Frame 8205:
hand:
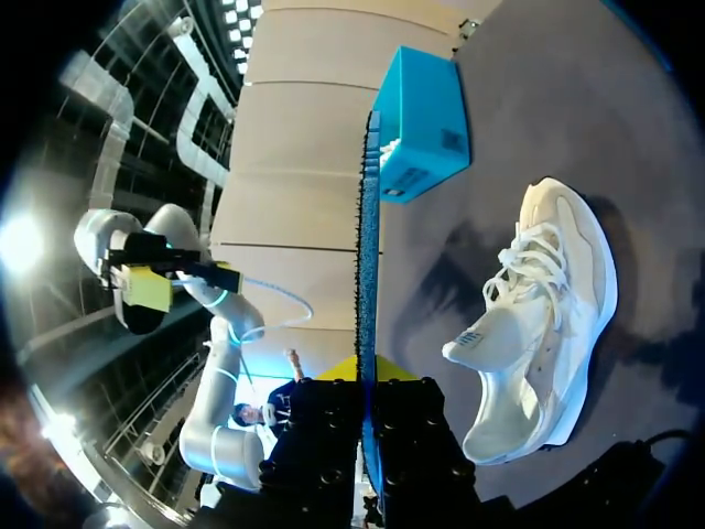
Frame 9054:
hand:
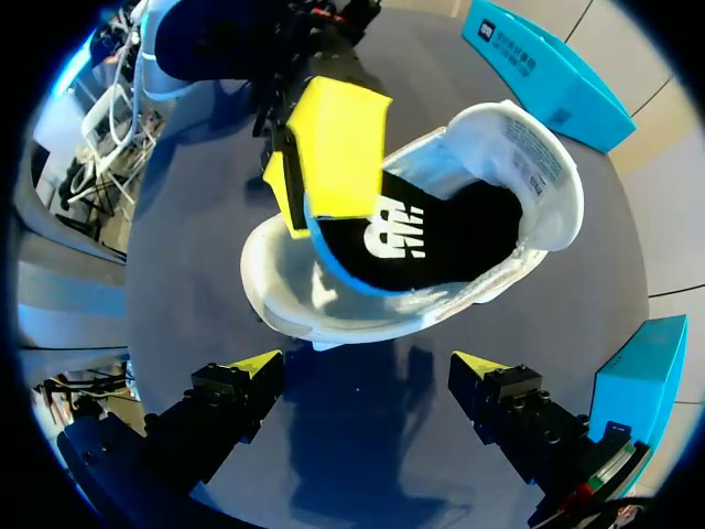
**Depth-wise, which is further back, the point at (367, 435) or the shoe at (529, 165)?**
the point at (367, 435)

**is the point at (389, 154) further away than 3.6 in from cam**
yes

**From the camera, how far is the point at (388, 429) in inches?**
7.0 in

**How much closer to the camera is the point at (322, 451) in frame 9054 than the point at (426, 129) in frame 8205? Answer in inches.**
6.9 in

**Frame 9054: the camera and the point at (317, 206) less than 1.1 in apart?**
no

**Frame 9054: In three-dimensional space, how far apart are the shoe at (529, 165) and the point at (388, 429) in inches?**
8.7 in

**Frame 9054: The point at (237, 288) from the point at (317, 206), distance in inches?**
6.8 in

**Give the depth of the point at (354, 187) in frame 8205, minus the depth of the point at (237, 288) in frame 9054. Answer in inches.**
62.4 in

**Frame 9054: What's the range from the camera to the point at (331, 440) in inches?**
6.8 in

